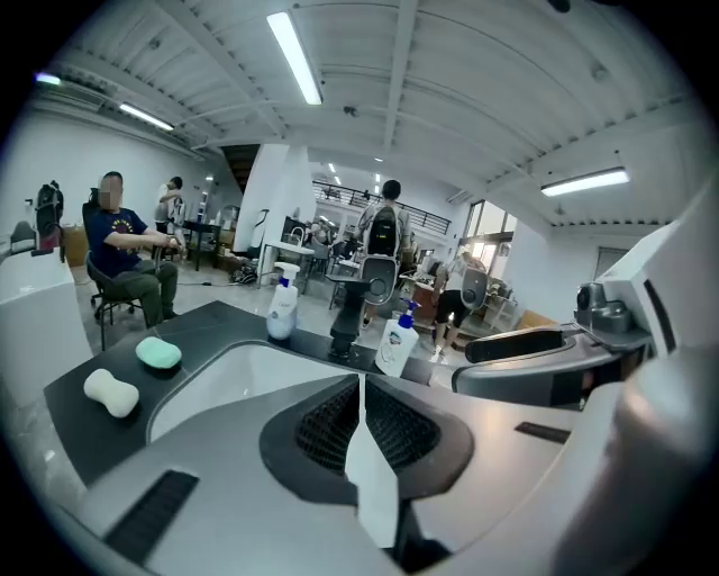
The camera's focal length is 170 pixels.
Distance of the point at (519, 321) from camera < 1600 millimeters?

No

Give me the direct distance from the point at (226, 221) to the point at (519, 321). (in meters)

6.852 meters

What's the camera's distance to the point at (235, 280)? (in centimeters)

239.9 centimeters

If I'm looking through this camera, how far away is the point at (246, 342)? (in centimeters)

32.2 centimeters

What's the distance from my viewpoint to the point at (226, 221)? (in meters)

3.111 meters

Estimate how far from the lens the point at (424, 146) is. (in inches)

81.5 inches

